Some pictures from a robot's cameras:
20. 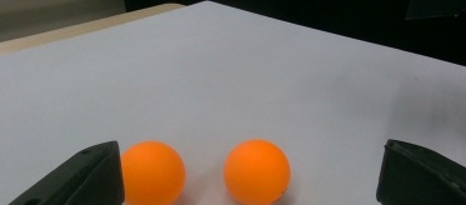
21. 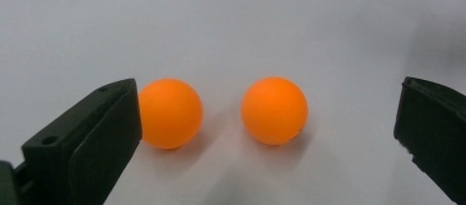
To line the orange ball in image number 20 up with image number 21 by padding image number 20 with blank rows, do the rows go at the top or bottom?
bottom
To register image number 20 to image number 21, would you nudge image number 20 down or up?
up
